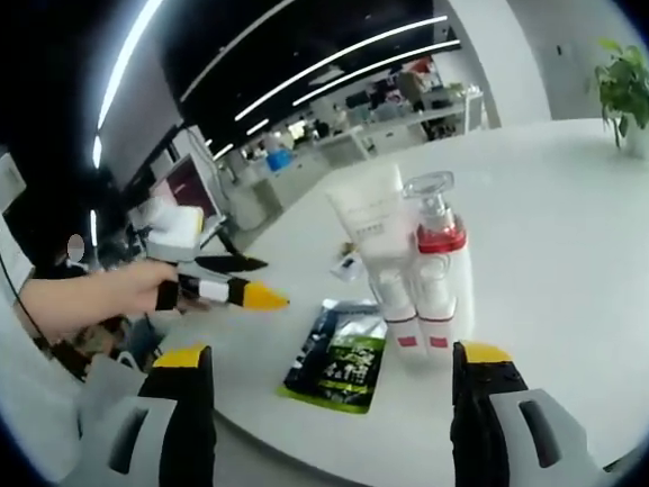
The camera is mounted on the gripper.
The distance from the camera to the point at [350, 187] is 17.3 cm.
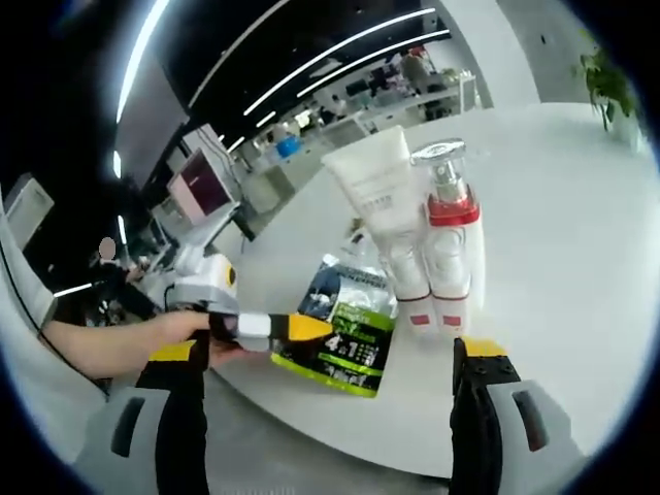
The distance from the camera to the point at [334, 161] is 14.6 cm.
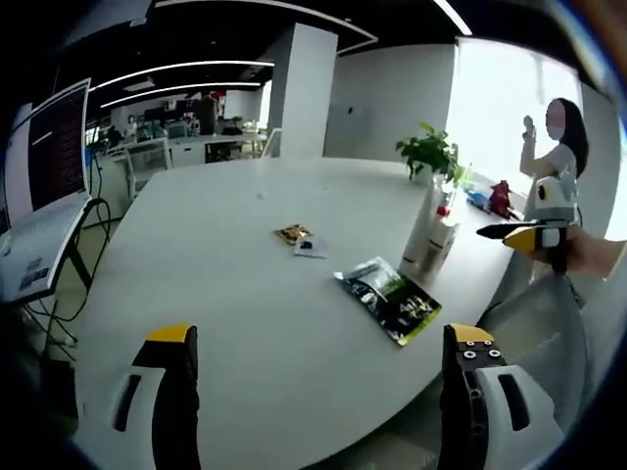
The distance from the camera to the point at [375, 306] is 28.2 cm.
